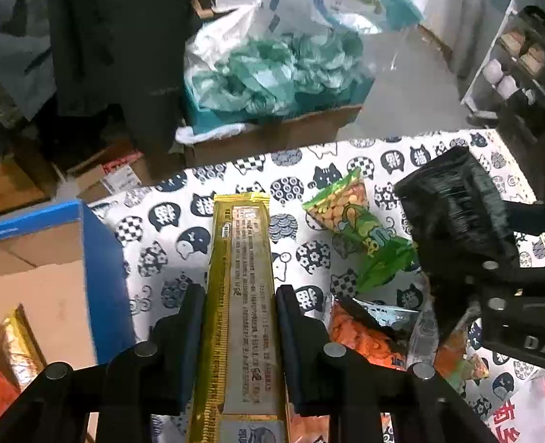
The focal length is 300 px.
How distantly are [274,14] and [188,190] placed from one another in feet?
1.246

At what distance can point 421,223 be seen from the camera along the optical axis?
154 mm

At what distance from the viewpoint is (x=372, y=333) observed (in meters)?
0.241

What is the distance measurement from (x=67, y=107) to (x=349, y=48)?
1.666 ft

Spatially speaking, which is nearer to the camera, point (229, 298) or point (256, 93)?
point (229, 298)

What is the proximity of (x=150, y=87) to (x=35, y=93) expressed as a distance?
9.95 inches

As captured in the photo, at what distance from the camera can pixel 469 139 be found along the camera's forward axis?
41.2 centimetres

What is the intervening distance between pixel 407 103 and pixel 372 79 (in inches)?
26.39

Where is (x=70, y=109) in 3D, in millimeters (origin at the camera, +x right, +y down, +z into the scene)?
(-368, -209, 435)

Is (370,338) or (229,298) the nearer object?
(229,298)

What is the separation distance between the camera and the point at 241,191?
348mm

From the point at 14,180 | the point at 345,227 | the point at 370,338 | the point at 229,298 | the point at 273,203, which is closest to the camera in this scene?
the point at 229,298

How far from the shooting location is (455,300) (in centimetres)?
12.8

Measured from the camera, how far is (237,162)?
1.164ft

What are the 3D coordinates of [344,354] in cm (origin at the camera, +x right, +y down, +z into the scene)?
(2.2, 3.9, 8.1)

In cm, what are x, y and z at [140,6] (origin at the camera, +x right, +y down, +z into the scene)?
(-15.5, -26.6, 27.4)

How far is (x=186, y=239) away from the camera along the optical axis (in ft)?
1.027

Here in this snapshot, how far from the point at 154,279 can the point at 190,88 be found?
1.002 feet

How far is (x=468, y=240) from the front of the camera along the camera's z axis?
0.131m

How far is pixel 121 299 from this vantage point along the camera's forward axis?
264mm

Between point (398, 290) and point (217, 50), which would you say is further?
point (217, 50)

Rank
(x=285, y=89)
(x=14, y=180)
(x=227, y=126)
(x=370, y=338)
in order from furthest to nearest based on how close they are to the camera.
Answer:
(x=14, y=180) > (x=227, y=126) > (x=285, y=89) > (x=370, y=338)

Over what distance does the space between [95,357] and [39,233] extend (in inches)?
5.80
